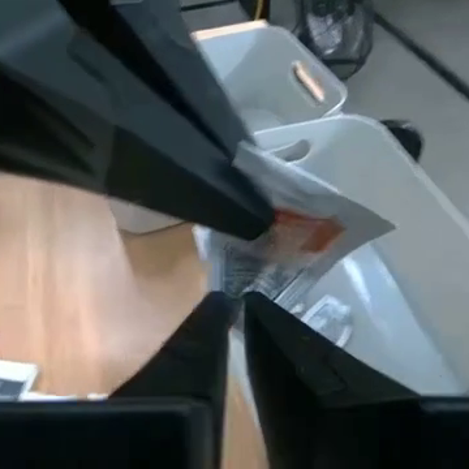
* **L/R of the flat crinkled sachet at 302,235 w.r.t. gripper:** right
